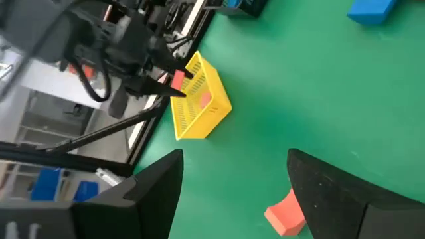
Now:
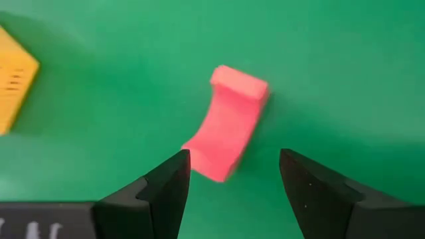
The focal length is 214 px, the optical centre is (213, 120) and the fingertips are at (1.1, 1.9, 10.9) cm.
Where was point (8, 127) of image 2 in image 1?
[206, 135]
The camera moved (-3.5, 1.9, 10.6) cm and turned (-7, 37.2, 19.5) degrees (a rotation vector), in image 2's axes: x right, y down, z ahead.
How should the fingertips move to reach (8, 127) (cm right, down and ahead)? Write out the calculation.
In image 1: (206, 135)
Lens distortion: small, but the parallax is too slight for a reliable depth
Depth ≈ 22.2 cm
Right of the camera ≈ -21.6 cm
Down from the camera ≈ 0.8 cm
Offset = (right, down, depth) - fingertips = (-21.6, 0.8, 22.2) - (1.1, 1.9, 10.9) = (-22.7, -1.1, 11.3) cm
If I closed now, would that point be between the fingertips? no
